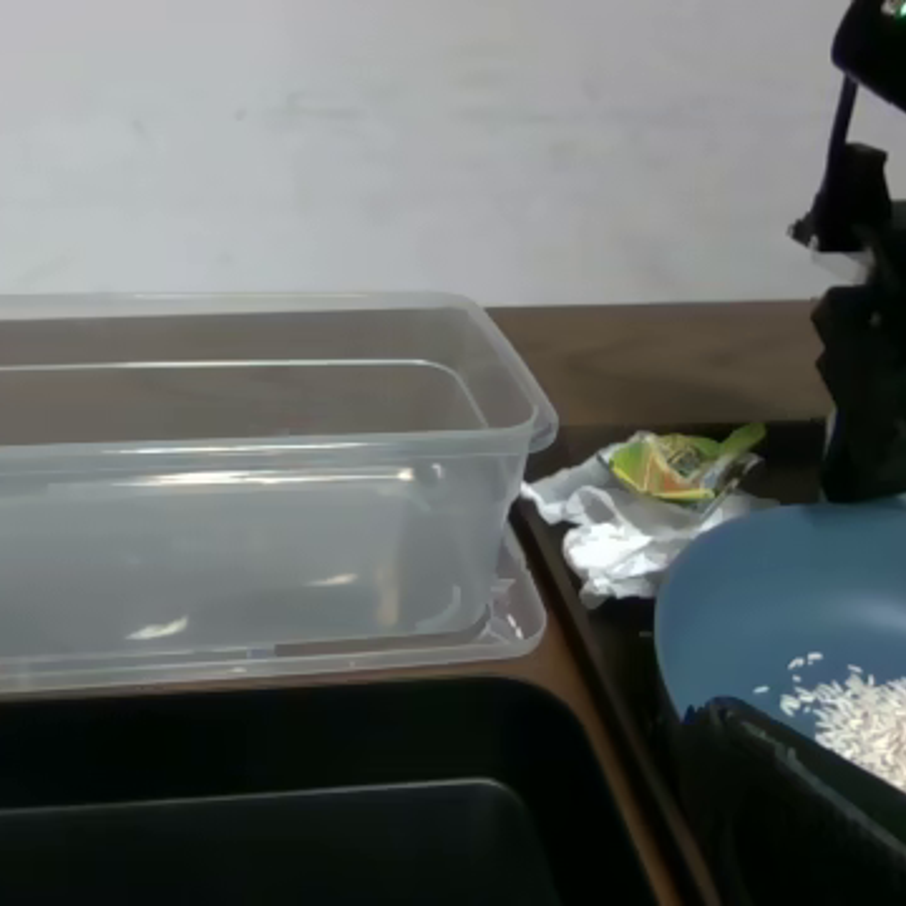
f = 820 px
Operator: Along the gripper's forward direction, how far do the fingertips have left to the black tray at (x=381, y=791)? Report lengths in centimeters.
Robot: 12.3 cm
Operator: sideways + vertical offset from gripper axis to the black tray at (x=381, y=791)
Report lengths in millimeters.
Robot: 16 mm to the right and 147 mm down
